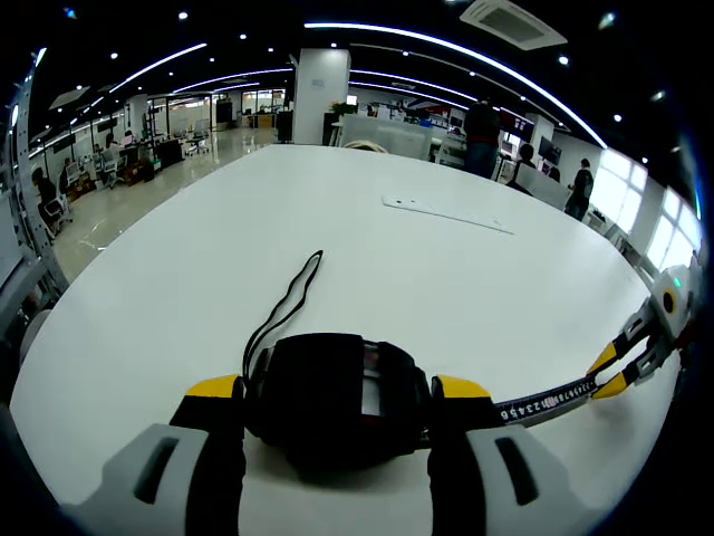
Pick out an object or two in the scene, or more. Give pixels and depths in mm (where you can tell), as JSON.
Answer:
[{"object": "blade", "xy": [547, 400]}, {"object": "case", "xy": [335, 396], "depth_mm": 70}]

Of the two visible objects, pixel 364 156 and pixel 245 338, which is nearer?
pixel 245 338

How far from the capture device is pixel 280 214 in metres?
0.333

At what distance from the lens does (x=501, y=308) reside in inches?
8.82

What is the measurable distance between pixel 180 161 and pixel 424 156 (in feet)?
15.963

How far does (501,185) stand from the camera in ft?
2.746

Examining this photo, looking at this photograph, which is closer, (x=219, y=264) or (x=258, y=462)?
(x=258, y=462)

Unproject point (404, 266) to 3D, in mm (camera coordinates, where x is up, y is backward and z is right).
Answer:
(6, -266, 66)

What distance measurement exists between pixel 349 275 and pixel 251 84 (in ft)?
22.816

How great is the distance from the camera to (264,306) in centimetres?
19.6

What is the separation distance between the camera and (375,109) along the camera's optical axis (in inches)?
184.23

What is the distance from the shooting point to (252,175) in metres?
0.488

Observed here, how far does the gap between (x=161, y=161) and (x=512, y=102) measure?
792.9 cm

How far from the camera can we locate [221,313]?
183 mm

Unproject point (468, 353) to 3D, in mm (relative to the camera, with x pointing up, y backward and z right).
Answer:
(-71, -176, 105)

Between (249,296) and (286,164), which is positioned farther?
(286,164)

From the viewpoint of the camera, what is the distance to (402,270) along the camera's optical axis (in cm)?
25.8

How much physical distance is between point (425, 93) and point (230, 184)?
20.849ft
